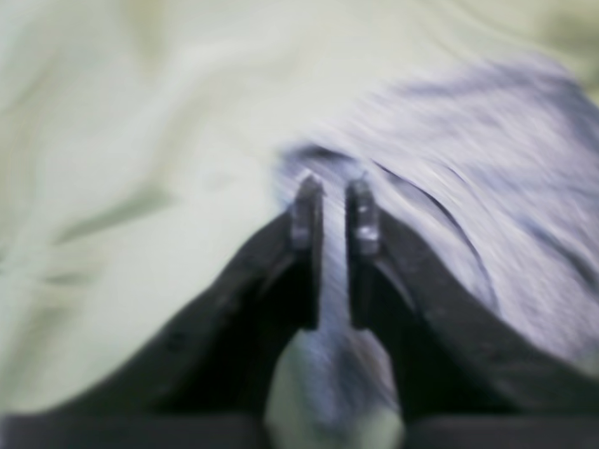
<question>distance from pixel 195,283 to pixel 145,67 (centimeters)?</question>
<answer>16.6</answer>
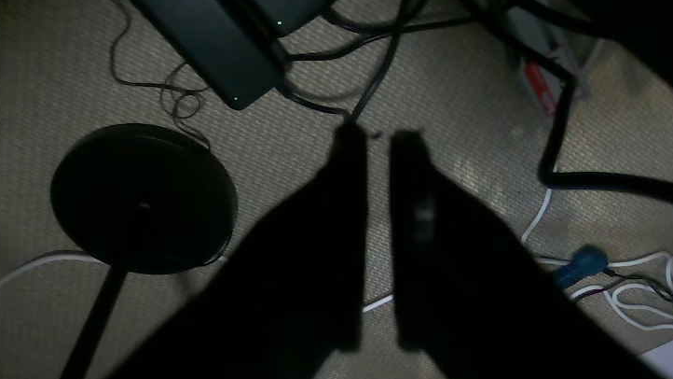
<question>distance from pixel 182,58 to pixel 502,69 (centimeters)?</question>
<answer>36.2</answer>
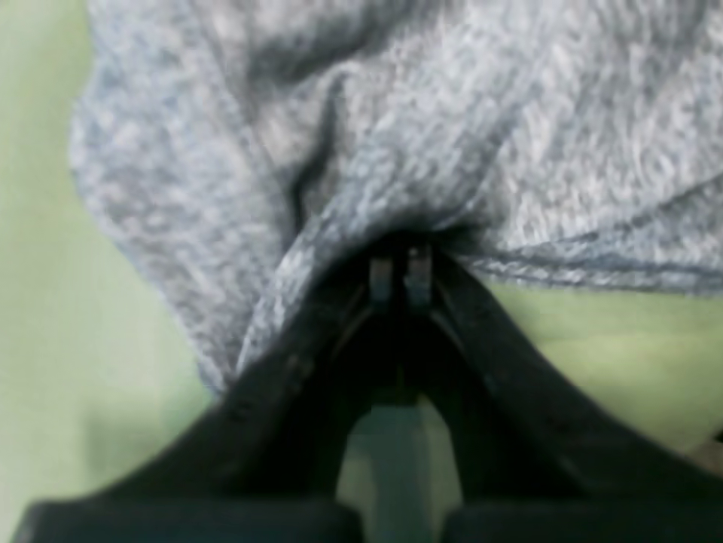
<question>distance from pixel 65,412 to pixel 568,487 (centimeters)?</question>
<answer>14.1</answer>
